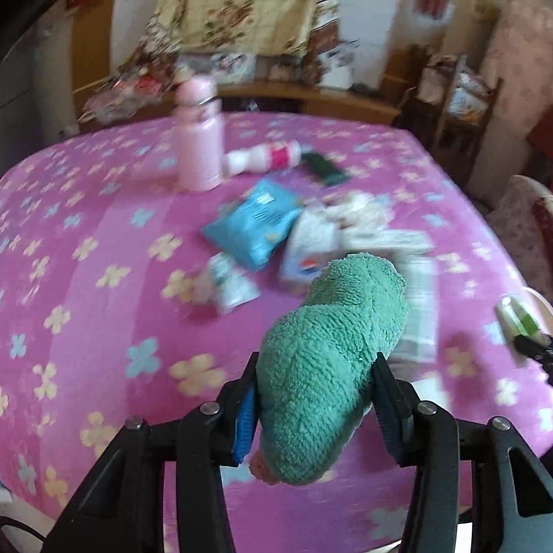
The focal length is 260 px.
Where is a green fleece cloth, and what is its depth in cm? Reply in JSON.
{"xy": [332, 336], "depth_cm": 10.5}
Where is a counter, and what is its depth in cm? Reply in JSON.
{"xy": [103, 238], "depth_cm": 25.7}
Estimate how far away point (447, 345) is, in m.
0.25
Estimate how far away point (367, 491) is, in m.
0.16
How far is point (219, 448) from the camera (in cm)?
6.0
